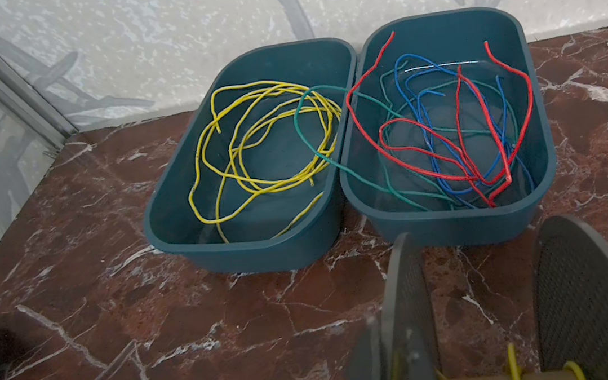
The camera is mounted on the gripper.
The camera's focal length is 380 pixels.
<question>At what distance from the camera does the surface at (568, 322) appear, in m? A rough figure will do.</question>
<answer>I'd say 0.13 metres.</answer>
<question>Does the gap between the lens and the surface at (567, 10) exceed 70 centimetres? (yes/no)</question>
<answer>no</answer>
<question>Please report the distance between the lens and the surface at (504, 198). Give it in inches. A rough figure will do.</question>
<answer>Roughly 12 inches.</answer>
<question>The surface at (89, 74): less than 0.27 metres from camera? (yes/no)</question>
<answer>no</answer>
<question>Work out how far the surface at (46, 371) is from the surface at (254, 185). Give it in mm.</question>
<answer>Looks like 213 millimetres.</answer>
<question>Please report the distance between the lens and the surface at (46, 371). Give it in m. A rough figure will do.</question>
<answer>Maybe 0.40 metres.</answer>
